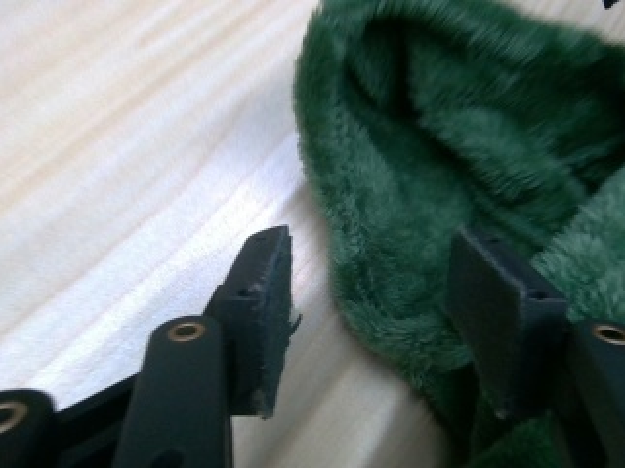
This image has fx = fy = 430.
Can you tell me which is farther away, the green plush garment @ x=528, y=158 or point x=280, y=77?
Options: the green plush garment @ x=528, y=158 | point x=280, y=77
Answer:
point x=280, y=77
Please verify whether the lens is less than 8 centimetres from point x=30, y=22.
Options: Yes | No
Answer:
No
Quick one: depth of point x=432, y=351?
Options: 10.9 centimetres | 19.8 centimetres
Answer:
10.9 centimetres
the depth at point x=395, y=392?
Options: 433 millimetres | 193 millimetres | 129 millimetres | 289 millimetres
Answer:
129 millimetres
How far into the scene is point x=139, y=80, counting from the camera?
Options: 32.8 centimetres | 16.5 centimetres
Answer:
16.5 centimetres
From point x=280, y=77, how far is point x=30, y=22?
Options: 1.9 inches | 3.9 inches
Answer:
3.9 inches
